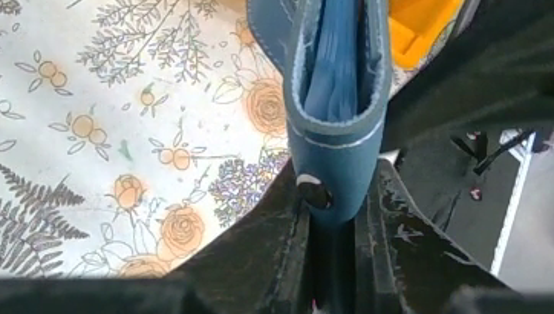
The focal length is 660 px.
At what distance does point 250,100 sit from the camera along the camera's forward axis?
0.45 m

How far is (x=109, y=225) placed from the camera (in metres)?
0.38

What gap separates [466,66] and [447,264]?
89mm

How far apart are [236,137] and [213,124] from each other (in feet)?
0.06

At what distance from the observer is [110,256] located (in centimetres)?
37.5

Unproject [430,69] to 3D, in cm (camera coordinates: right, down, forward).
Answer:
(4.0, -2.2, 16.6)

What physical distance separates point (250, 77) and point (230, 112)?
3.2 cm

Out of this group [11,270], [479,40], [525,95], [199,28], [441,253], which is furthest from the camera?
[199,28]

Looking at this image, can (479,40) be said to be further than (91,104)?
No

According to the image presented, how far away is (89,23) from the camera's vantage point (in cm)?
39.6

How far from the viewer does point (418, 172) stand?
0.52 metres

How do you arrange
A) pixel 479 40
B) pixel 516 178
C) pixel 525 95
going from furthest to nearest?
pixel 516 178
pixel 525 95
pixel 479 40

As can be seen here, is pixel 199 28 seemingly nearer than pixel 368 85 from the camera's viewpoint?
No

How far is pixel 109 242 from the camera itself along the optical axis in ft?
1.23

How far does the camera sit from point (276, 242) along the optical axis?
0.307 ft

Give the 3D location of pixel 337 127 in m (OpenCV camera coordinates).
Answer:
(0.009, -0.004, 0.092)

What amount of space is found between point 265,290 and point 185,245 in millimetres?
329

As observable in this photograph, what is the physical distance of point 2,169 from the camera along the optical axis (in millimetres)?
354

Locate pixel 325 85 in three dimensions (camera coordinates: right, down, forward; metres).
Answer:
(0.008, -0.011, 0.102)

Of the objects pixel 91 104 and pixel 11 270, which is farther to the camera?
pixel 91 104

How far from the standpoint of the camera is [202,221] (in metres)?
0.41

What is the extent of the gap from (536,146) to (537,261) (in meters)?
0.11

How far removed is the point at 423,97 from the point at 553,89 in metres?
0.05
